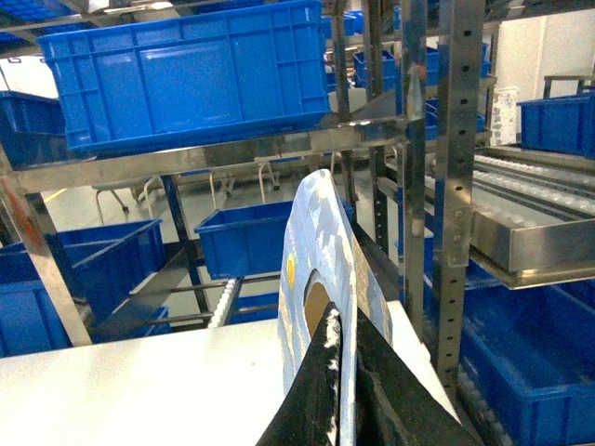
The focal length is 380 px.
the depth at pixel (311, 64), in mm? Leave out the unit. 567
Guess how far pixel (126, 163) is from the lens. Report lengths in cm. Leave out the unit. 58.2
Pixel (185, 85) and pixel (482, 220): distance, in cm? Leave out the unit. 54.3
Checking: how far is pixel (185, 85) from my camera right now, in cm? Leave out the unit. 56.4
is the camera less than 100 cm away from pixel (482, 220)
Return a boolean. true
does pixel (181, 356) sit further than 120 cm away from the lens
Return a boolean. false
